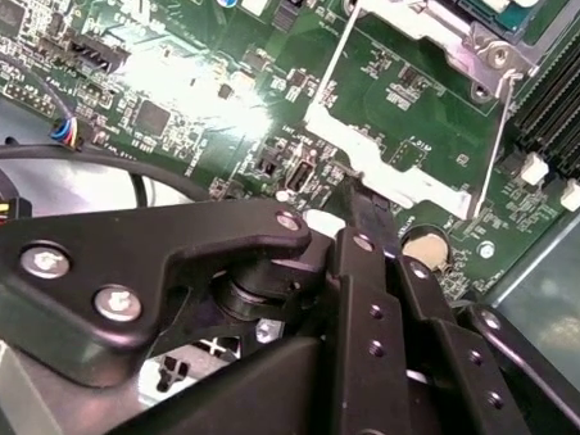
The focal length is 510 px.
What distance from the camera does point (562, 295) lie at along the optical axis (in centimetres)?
21.3

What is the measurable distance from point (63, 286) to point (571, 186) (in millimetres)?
180

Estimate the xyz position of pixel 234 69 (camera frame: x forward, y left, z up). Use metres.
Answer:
(0.188, 0.020, 0.053)

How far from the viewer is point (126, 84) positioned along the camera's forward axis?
0.632 ft

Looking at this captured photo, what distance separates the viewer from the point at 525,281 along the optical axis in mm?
213

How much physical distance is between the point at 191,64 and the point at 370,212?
0.090m

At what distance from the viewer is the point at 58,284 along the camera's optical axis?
70 millimetres

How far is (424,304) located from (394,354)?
0.101 ft

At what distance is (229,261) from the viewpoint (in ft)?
0.333

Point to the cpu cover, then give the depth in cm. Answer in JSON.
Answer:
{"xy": [407, 164], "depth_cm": 20.1}

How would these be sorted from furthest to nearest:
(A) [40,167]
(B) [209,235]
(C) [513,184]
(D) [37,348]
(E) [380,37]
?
(A) [40,167]
(C) [513,184]
(E) [380,37]
(B) [209,235]
(D) [37,348]

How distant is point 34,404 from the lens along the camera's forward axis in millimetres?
65

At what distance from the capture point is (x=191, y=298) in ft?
0.338

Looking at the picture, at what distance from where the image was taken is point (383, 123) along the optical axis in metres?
0.194

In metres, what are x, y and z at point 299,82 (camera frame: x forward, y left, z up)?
(0.188, -0.004, 0.049)

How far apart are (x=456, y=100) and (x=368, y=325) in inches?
5.05

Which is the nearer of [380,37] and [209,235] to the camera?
[209,235]

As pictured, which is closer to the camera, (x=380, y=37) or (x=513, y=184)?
(x=380, y=37)
